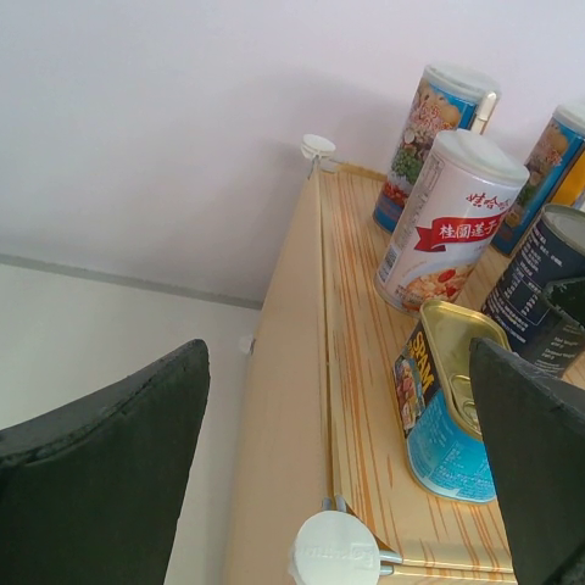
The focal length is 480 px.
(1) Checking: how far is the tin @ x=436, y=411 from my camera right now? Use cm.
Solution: 22.1 centimeters.
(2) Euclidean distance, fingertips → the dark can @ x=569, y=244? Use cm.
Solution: 18.6 centimeters.
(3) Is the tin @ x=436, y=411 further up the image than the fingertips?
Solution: No.
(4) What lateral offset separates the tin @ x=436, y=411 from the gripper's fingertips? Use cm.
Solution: 4.5 centimeters right.
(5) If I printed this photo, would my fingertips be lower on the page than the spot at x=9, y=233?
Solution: Yes.
